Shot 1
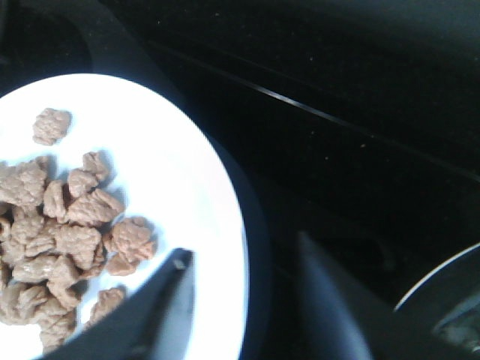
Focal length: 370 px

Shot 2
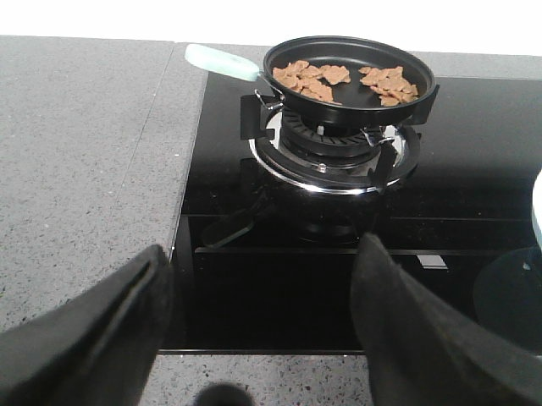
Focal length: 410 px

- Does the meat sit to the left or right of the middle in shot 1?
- Left.
